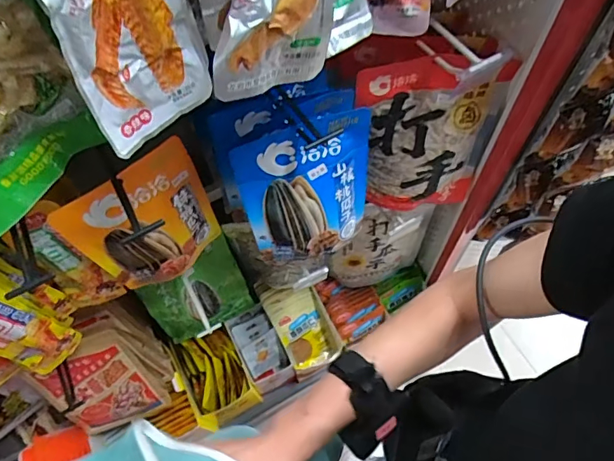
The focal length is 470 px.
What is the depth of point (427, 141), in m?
0.58
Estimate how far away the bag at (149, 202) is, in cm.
55.1
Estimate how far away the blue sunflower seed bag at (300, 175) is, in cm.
55.7
